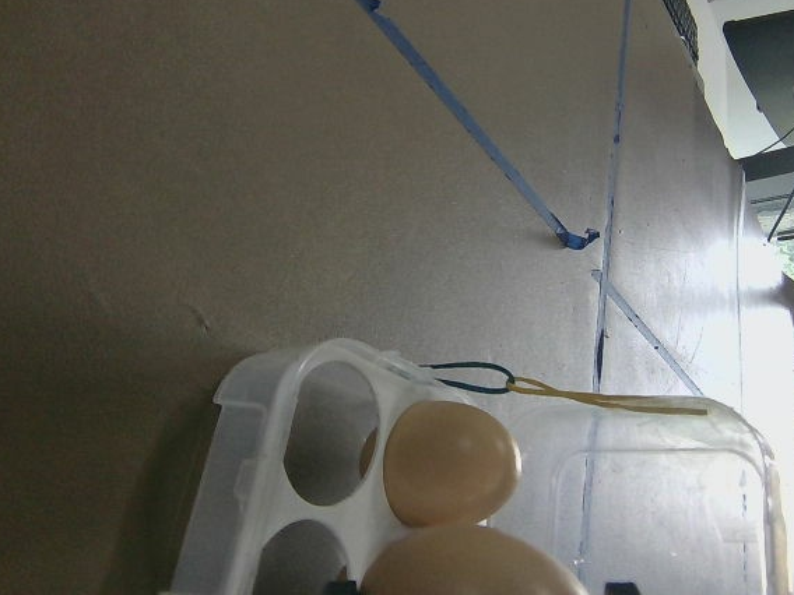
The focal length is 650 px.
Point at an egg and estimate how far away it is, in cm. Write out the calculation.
Location: (452, 463)
Endpoints: (383, 463), (519, 463)
Size in the image = 519 − 383 = 136 px
Physical size ≈ 4.6 cm
Distance from the camera = focal length × physical size ÷ size in the image = 650 × 4.6 ÷ 136 = 22.0 cm
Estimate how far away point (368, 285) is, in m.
0.266
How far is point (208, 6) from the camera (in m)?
0.220
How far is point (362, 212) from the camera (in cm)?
26.9
